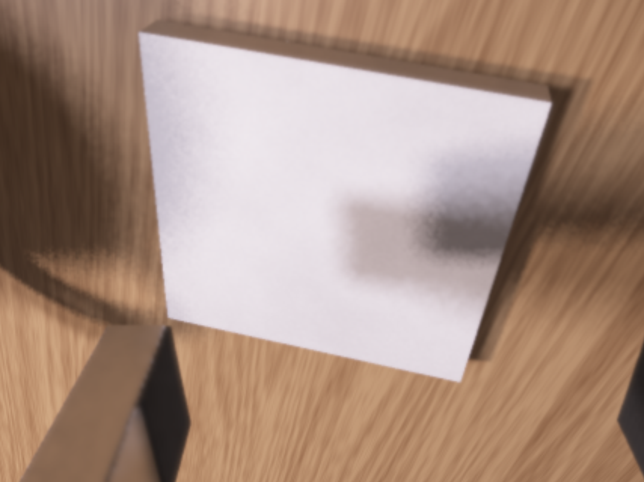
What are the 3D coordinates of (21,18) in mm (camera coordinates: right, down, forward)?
(-64, -48, 128)

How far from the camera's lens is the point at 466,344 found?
0.146m

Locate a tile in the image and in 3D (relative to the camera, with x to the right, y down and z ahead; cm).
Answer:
(334, 193), at (0.3, -1.0, 12.8)

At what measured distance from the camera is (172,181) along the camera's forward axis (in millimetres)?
136

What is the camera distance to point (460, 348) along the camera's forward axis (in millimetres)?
148

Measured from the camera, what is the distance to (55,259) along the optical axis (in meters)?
0.173

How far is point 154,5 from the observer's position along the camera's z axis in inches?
4.70

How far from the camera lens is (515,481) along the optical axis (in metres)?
0.188

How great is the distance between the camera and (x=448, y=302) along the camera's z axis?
5.49 inches

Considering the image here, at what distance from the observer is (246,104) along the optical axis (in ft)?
0.392

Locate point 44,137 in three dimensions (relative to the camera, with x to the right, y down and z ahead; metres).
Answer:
(-0.067, -0.025, 0.147)
